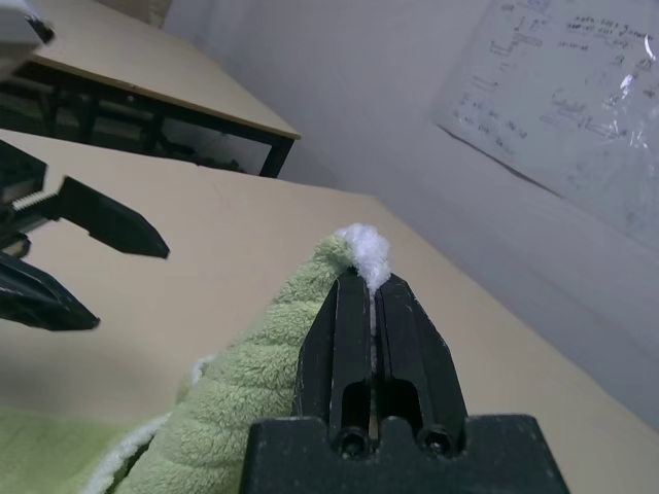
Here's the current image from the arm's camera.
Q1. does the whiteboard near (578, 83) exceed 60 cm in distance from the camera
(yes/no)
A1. yes

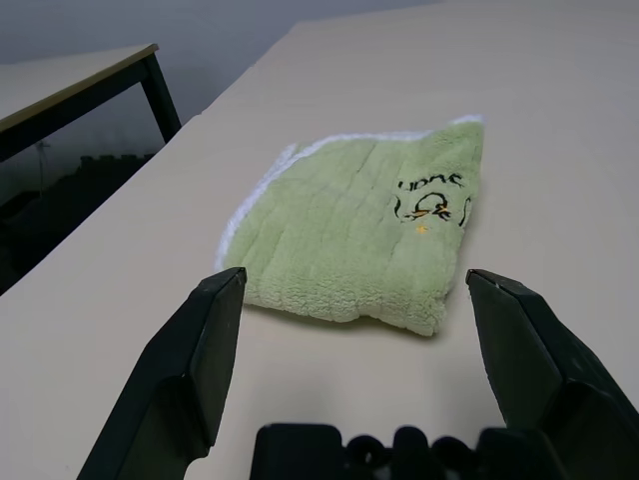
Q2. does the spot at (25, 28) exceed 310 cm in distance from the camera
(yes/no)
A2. no

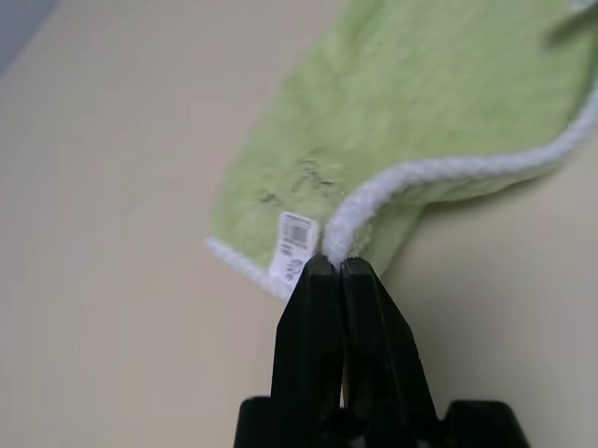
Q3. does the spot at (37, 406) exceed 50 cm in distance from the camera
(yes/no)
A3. no

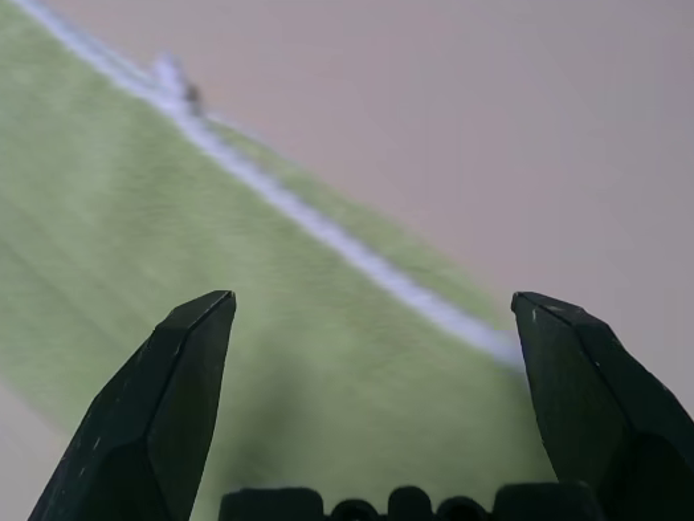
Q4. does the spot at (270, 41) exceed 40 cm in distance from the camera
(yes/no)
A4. no

